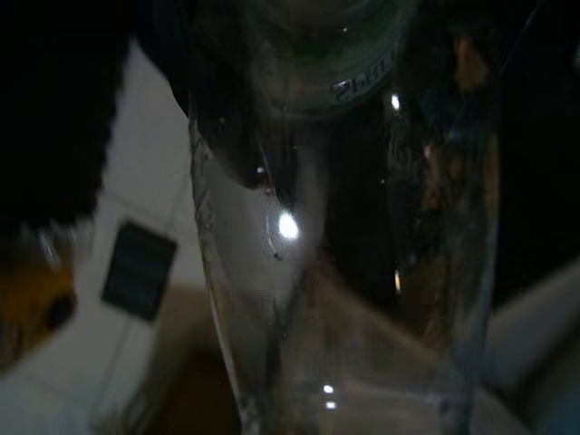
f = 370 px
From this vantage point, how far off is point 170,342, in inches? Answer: 34.0 inches
